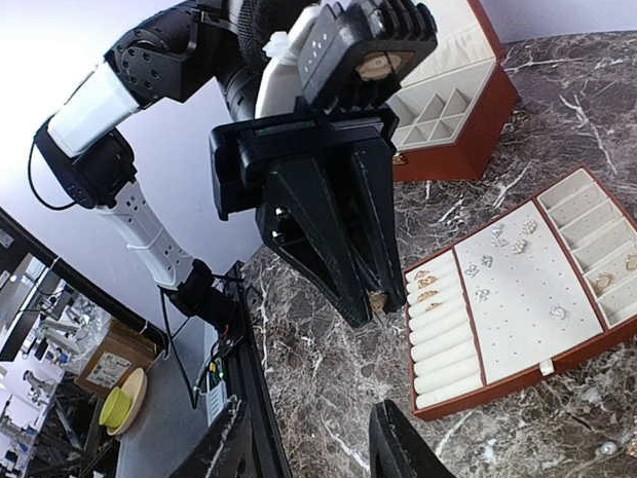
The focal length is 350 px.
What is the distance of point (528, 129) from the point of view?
0.367 m

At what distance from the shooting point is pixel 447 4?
0.405 meters

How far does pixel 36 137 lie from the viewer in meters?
0.298

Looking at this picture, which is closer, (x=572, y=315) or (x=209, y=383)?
(x=572, y=315)

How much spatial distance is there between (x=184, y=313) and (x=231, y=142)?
496 millimetres

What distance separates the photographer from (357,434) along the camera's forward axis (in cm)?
28.7

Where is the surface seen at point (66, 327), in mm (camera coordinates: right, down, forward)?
(-810, 286, 907)

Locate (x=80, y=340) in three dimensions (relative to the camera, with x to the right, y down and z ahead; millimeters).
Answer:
(-685, 295, 827)

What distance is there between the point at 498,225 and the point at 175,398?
2.046ft

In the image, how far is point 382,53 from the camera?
0.100 meters

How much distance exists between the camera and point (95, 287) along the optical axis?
0.736 meters

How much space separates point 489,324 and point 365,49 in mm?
221

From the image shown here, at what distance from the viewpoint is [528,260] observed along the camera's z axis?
0.246 metres

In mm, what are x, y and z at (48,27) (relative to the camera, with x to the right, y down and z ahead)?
(-598, -474, 522)

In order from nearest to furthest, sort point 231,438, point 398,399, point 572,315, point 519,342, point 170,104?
1. point 231,438
2. point 572,315
3. point 519,342
4. point 398,399
5. point 170,104

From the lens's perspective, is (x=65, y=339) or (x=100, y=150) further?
(x=65, y=339)

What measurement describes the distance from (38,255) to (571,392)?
96.9 centimetres

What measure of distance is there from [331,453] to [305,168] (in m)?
0.272

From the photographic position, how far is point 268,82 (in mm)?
144

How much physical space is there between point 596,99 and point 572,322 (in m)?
0.288

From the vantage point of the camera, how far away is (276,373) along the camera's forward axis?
1.423 feet

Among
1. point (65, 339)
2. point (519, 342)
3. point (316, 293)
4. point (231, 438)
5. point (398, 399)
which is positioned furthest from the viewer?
point (65, 339)
